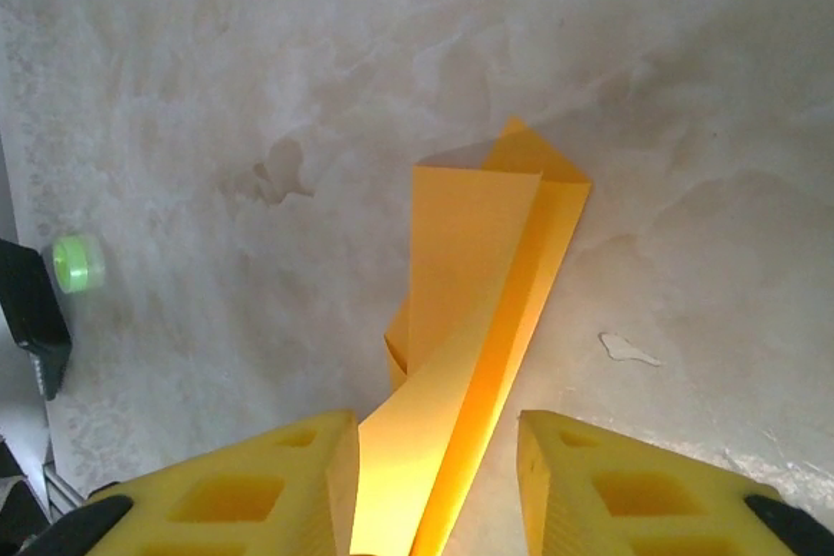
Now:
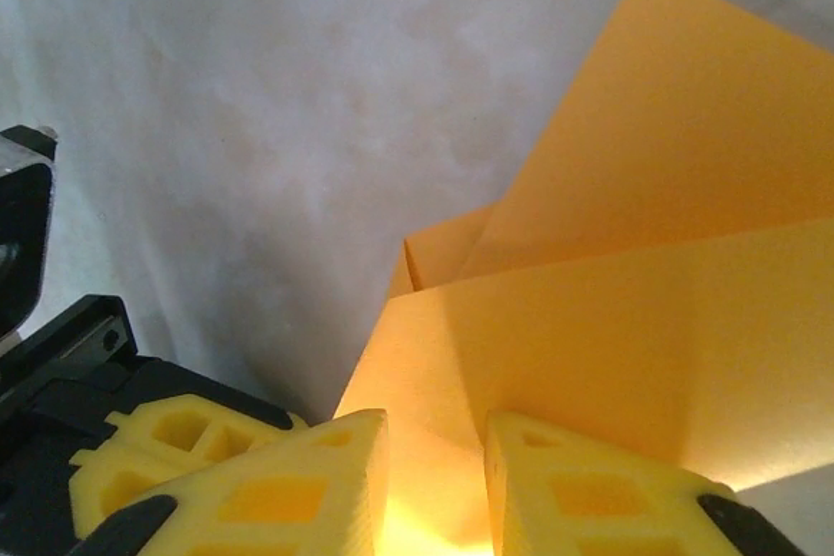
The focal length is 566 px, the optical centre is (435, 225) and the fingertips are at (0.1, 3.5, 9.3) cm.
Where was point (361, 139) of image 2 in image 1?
[358, 266]
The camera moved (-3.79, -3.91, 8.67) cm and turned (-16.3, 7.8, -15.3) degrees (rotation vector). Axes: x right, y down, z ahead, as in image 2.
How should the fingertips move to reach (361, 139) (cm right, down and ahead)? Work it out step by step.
Same point in image 1: (358, 266)
Lens distortion: small
Corrected for the turn = (358, 266) rotated by (16.3, -7.8, 15.3) degrees = (288, 69)
Parallax in x = 288 - 361 = -73 px
Pixels from centre = 288 - 435 = -147 px
Depth = (focal length * move right - pixels from centre * move ahead) / parallax = (566 * (-3.79) - (-147) * 8.67) / (-73) = (-2145.14 - (-1274.49)) / (-73) = -870.65 / (-73) = 11.9 cm
Right of the camera = (x - centre x) * depth / focal length = (361 - 435) * 11.9 / 566 = -1.6 cm
Down from the camera = (y - centre y) * depth / focal length = (139 - 225) * 11.9 / 566 = -1.8 cm
From the fingertips = (right, down, depth) - fingertips = (-1.6, -1.8, 11.9) - (0.1, 3.5, 9.3) = (-1.7, -5.3, 2.6) cm
Would the fingertips close on that exact spot? no
